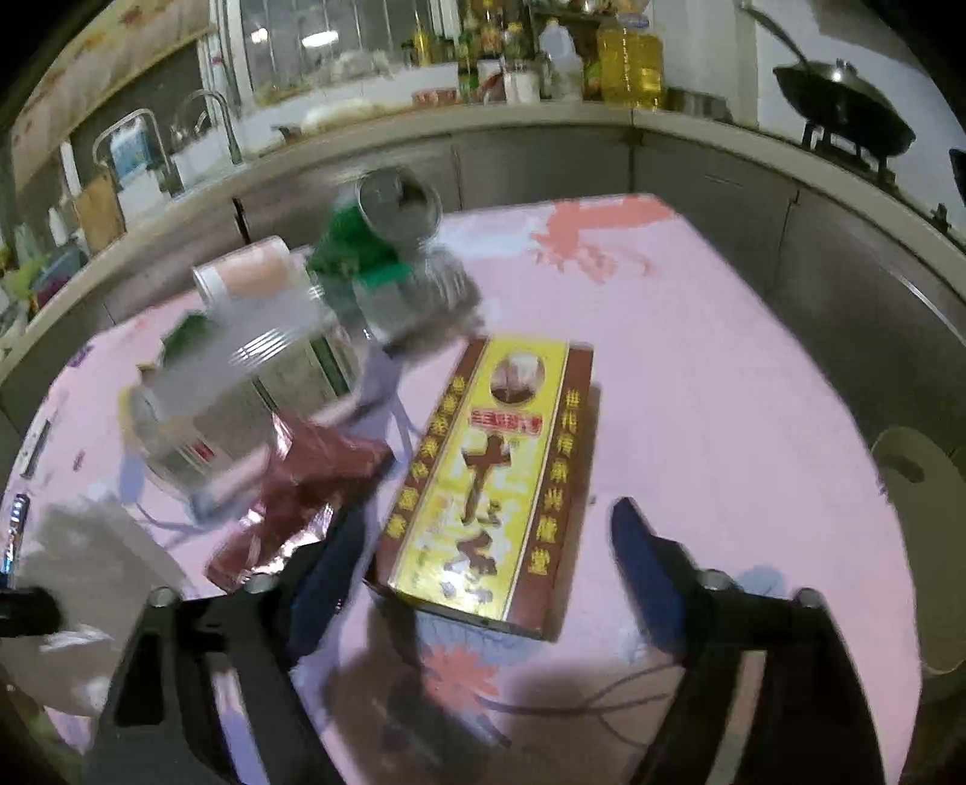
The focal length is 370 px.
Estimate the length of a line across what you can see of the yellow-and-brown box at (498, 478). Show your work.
True span: about 5.7 cm
Endpoints: (413, 459), (571, 494)
Span in the image = sqrt((571 - 413)^2 + (494 - 459)^2) = 162 px
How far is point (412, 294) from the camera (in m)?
0.19
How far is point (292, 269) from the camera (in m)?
0.27
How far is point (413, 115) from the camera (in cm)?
44.8
